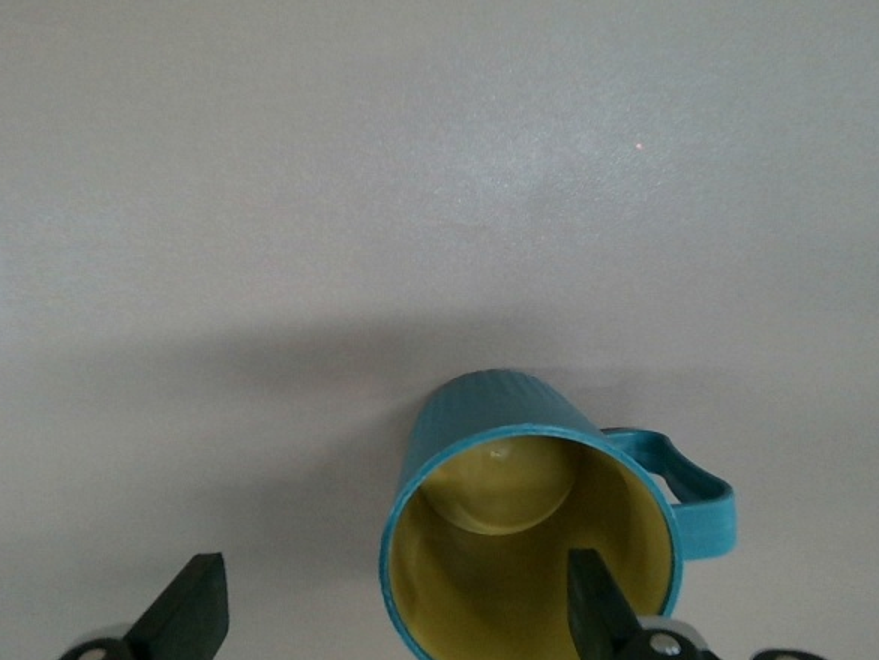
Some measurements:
[request] Compute the left/right, up/down and forward/back components of the move to the cup at [528, 564], in the hand frame. [centimeters] Use signs: + is right and down and forward.
[reply] 4.8, 3.0, 5.7
